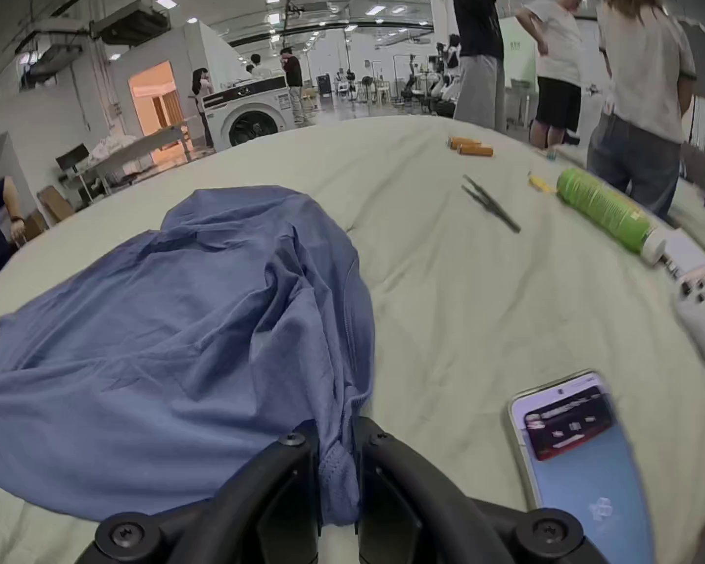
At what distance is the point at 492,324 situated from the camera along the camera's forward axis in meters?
0.171

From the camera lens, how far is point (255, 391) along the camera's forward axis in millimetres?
121

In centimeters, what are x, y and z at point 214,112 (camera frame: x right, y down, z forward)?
(-92.1, -117.4, 153.0)

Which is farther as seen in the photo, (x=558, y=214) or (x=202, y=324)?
(x=558, y=214)

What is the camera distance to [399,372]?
6.04 inches

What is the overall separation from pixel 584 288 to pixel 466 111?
159.6 cm

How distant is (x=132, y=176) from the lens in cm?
460.8

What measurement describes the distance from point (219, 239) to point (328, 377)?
229mm

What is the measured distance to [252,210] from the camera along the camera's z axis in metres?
0.303

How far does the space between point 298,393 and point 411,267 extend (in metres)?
0.141

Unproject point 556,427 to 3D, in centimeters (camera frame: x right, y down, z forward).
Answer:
(10.7, 7.2, 10.5)

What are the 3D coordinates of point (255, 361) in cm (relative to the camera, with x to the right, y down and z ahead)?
(-4.8, 3.9, 12.8)

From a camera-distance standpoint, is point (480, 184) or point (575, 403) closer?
point (575, 403)

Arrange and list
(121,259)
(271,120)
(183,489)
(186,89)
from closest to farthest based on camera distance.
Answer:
(183,489) → (121,259) → (271,120) → (186,89)

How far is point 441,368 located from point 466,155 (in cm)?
46.1

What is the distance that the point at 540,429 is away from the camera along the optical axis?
0.107 meters

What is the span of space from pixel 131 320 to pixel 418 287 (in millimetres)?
259

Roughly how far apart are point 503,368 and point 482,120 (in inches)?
66.33

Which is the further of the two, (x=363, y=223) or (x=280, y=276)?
(x=363, y=223)

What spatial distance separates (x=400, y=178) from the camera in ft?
1.243

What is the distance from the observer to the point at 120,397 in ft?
0.398

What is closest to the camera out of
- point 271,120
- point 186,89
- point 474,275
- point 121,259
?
point 474,275

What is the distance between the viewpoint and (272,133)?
179.4 centimetres
